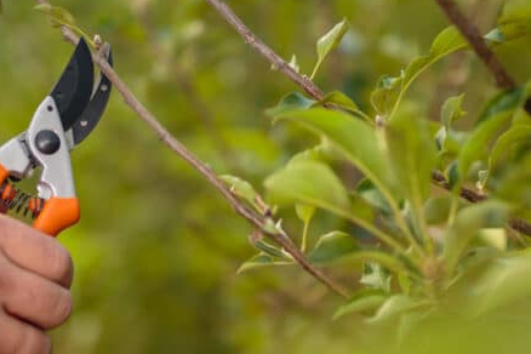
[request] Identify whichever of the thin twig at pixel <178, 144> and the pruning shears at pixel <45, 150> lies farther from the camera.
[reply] the pruning shears
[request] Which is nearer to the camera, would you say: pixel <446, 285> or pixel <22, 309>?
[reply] pixel <446, 285>
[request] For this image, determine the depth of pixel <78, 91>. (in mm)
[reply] 584 mm
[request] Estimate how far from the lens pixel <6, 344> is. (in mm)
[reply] 562 mm
